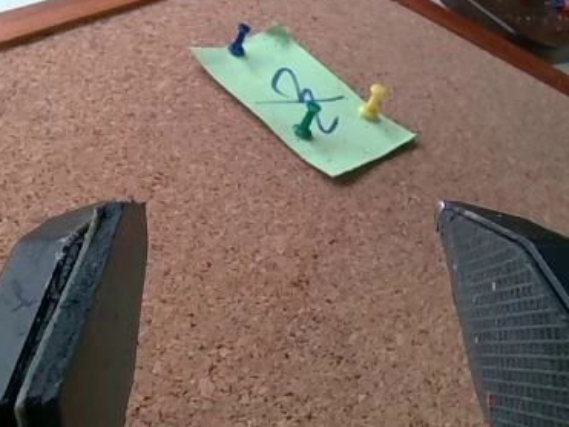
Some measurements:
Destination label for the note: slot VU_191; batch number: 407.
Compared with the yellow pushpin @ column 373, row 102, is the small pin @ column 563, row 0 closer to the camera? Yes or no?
no

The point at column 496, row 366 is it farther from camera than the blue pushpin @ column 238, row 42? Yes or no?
no

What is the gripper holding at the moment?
The gripper isn't holding anything.

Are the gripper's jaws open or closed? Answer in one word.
Open

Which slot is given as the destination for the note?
The note's destination is slot VU_191.

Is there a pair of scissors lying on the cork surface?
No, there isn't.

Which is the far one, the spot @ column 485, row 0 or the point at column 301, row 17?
spot @ column 485, row 0

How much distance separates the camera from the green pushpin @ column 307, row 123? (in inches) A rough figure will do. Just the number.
9

